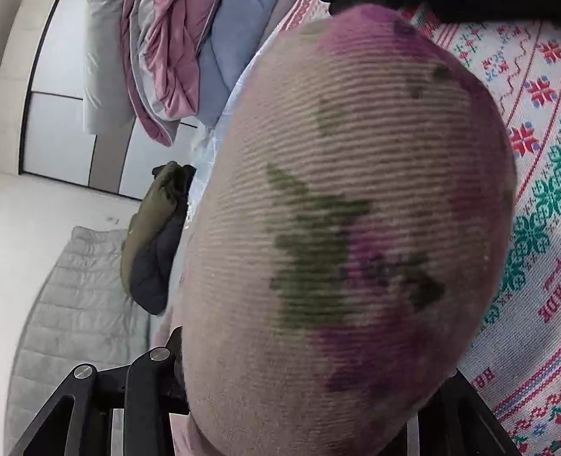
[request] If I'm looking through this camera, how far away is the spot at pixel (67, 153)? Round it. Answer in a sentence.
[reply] The camera sees the spot at pixel (67, 153) at a depth of 66 inches.
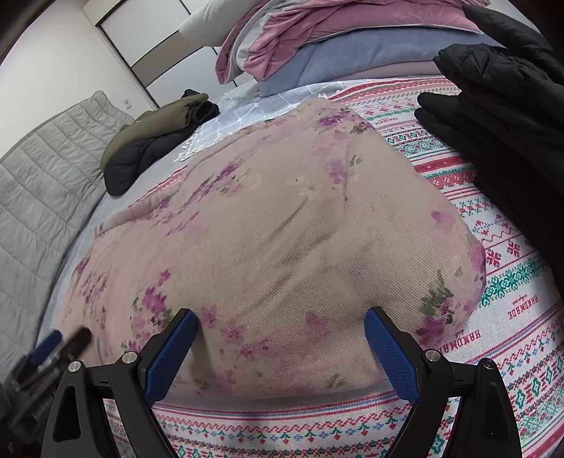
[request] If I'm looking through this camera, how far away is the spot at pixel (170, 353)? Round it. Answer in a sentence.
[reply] The camera sees the spot at pixel (170, 353) at a depth of 3 inches.
